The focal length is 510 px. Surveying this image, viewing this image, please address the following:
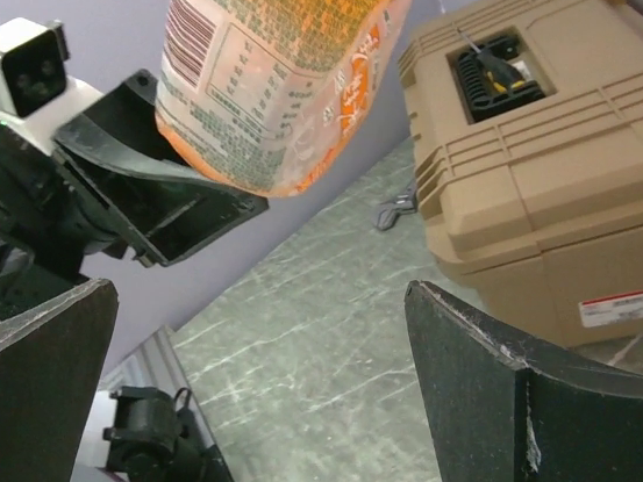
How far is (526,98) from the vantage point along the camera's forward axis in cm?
47.8

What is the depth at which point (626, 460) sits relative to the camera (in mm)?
60

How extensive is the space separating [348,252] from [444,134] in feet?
1.046

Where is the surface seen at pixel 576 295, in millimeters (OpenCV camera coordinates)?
(218, 47, 454)

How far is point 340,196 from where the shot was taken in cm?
88.6

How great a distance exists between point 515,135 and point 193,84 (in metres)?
0.355

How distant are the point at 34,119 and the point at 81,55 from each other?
434 millimetres

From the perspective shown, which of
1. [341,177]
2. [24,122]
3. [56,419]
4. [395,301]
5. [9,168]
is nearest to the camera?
[56,419]

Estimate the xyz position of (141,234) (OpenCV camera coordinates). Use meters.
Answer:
(-0.103, -0.004, 0.281)

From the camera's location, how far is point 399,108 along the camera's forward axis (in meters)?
0.918

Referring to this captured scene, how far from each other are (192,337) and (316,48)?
2.404ft

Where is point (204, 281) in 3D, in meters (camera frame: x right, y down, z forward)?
(-0.202, 0.069, 0.849)

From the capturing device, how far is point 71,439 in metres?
0.115

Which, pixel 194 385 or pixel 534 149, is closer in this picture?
pixel 534 149

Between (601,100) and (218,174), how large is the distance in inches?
14.20

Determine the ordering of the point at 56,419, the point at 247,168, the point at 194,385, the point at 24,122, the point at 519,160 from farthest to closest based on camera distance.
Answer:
the point at 194,385 > the point at 519,160 > the point at 24,122 > the point at 247,168 > the point at 56,419

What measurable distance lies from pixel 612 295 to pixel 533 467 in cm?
43.2

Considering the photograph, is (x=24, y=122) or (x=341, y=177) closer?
(x=24, y=122)

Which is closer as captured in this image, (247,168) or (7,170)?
(247,168)

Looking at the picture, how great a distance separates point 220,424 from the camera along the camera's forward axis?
65.4 cm

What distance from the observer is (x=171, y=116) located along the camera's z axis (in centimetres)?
18.0

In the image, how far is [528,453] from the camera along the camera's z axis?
8.2 cm

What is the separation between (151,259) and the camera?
295 mm
